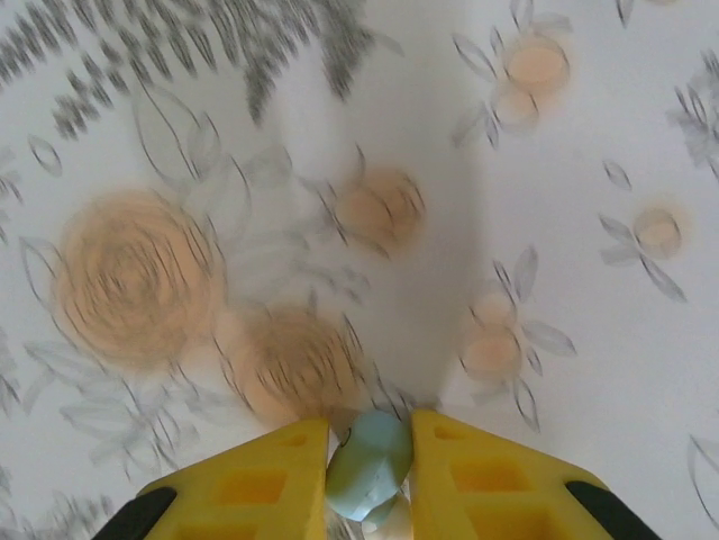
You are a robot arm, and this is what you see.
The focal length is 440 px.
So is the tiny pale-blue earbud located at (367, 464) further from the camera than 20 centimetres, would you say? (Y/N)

N.

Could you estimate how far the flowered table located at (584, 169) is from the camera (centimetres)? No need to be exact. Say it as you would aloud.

Nine centimetres.

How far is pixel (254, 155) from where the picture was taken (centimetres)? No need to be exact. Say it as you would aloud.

Ten centimetres.

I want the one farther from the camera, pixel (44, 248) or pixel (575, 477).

Pixel (44, 248).

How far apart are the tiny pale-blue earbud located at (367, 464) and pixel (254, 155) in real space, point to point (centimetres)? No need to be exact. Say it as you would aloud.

Seven centimetres.

